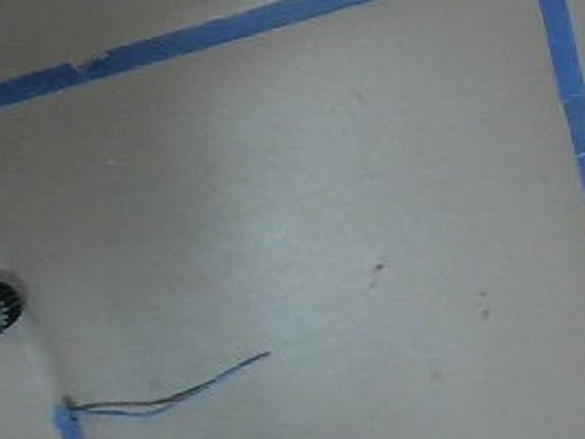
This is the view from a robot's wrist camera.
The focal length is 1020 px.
The spot at pixel column 36, row 110 lies at roughly 0.43 metres from the camera.
Measured point to point, the spot at pixel column 51, row 151 and the spot at pixel column 363, row 265 are 0.14 metres apart.
Measured point to point, the spot at pixel column 289, row 127 and the spot at pixel column 533, row 3 are 0.11 metres apart.
As the crow flies, the spot at pixel column 36, row 110 to the spot at pixel column 265, row 204 is 0.10 metres.
Of the spot at pixel column 533, row 3 and the spot at pixel column 51, row 151, the one nearer the lens is the spot at pixel column 533, row 3.
From the lens, the spot at pixel column 332, row 114 is about 0.40 metres away.
